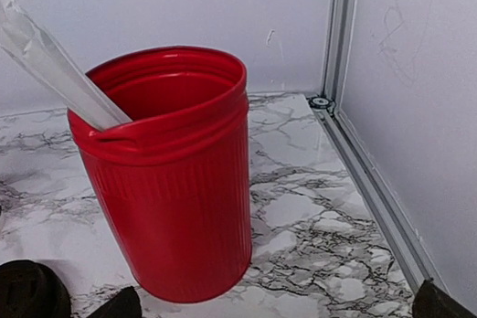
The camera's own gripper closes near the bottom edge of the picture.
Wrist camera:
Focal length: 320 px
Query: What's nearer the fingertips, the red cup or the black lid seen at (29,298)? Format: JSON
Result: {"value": "red cup"}
